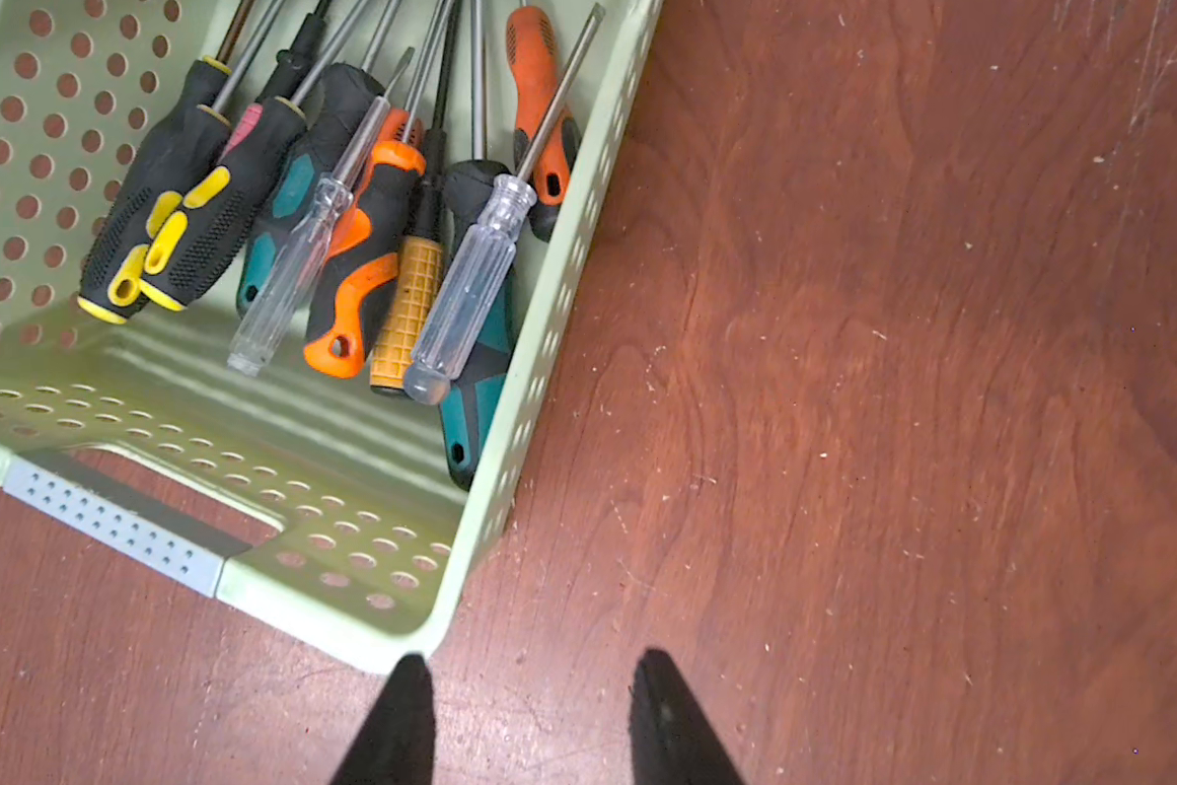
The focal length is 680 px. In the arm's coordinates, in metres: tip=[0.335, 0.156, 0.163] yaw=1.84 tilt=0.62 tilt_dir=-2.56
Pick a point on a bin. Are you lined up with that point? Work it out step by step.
Bin: at (325, 599)
Where the gripper would land if lowered vertically: (637, 519)
Gap right in the picture ≈ -0.077 m
Gap up in the picture ≈ -0.011 m
Picture right, in the arm's axes = (cos(yaw), sin(yaw)) = (cos(1.84), sin(1.84)) = (-0.266, 0.964)
Picture up, in the arm's axes = (-sin(yaw), cos(yaw)) = (-0.964, -0.266)
Move = gap right * picture right + gap up * picture up = -0.077 * (-0.266, 0.964) + (-0.011) * (-0.964, -0.266) = (0.031, -0.071) m
Goal = tip + move = (0.335, 0.156) + (0.031, -0.071) = (0.366, 0.085) m
Length of the move = sqrt(0.031^2 + (-0.071)^2) = 0.077 m
Lined up (within 0.02 m)? 0.077 >= 0.02, so no
